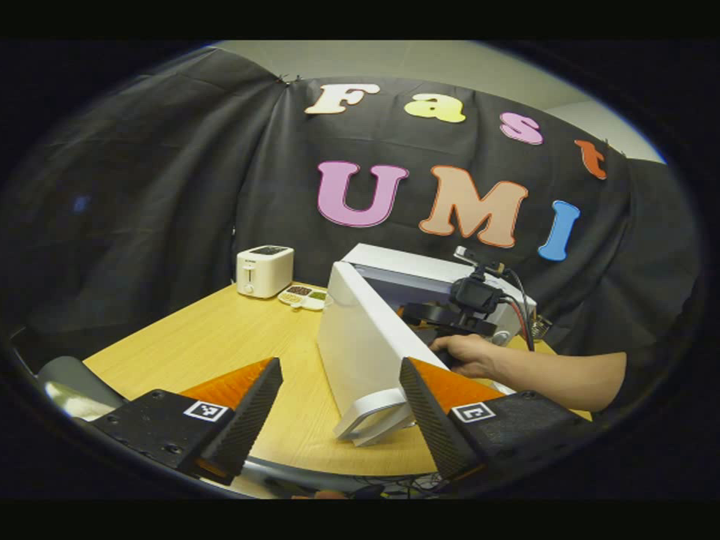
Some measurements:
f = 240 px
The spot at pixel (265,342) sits 0.48 m from the camera.
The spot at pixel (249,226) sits 0.81 m from the camera.
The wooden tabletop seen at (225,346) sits 0.42 m from the camera.
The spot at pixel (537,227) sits 0.70 m from the camera.
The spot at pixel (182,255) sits 0.67 m from the camera.
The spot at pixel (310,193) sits 0.77 m from the camera.
